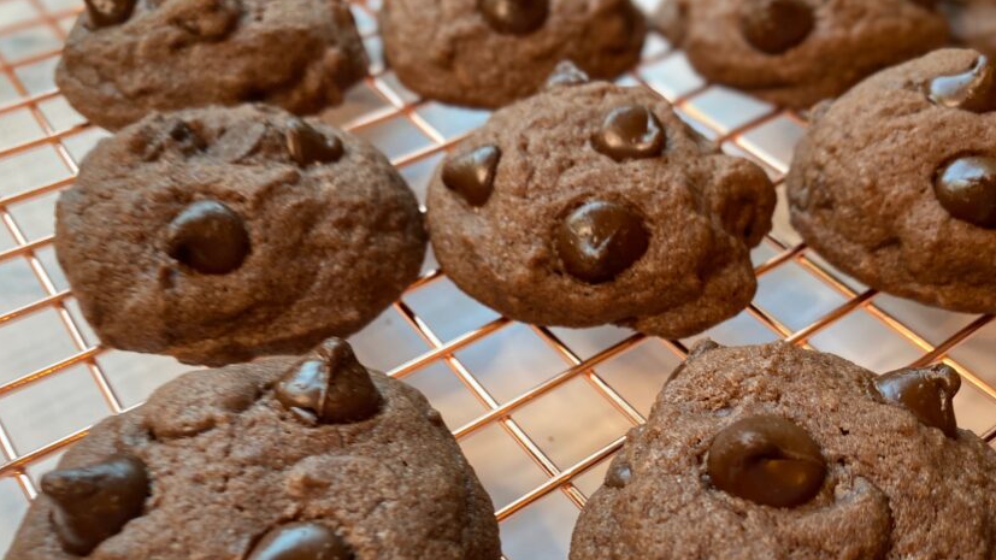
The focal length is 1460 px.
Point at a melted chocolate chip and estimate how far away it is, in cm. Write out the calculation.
Location: (767, 461)
Opposite edges: (707, 451), (826, 472)
Size in pixels = sqrt((826 - 707)^2 + (472 - 451)^2) = 121 px
Actual size: about 1.2 cm
Distance = focal length * actual size / size in pixels = 1460 * 1.2 / 121 = 14.5 cm
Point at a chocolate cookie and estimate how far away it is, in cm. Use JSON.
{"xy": [257, 558], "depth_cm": 13.7}
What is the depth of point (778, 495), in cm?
14.2
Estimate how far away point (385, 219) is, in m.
0.177
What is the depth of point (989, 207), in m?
0.167
